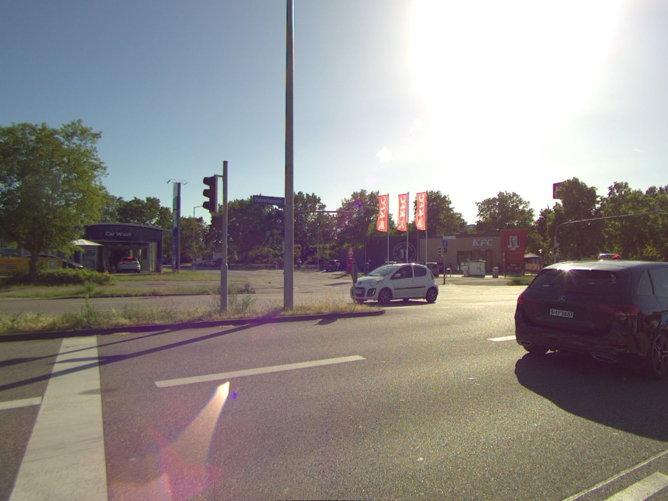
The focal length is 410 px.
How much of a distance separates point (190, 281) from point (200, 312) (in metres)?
17.7

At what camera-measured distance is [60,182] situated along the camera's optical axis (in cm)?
2002

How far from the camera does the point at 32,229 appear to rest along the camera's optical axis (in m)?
20.1

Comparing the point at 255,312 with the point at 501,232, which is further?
the point at 501,232

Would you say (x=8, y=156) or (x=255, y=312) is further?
(x=8, y=156)

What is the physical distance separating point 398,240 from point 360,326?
57928 mm

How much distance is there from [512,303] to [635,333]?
142 centimetres

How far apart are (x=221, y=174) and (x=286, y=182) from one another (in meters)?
1.60

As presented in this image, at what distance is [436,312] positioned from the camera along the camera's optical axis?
36.4ft

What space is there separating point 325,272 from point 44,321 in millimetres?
46710

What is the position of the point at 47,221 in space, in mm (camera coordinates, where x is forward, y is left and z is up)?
(21025, 14944, 1483)

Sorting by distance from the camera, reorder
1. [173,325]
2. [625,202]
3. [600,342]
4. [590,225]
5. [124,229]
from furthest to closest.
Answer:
[625,202], [590,225], [124,229], [173,325], [600,342]

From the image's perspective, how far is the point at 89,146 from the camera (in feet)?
74.9

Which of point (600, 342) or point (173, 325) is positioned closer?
point (600, 342)

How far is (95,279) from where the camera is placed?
22.9 m

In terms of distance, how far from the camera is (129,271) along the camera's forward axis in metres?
31.5

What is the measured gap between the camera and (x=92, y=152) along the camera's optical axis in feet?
75.6

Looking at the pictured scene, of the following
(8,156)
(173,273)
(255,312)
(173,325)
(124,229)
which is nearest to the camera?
(173,325)

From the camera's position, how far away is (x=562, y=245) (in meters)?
47.0

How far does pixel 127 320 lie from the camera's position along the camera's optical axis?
7.93m

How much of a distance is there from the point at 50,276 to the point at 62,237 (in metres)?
2.16

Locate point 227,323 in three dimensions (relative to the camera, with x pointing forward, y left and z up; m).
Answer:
(8.63, 2.26, -1.48)

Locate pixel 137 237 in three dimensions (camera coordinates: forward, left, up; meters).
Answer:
(36.51, 17.76, 1.11)
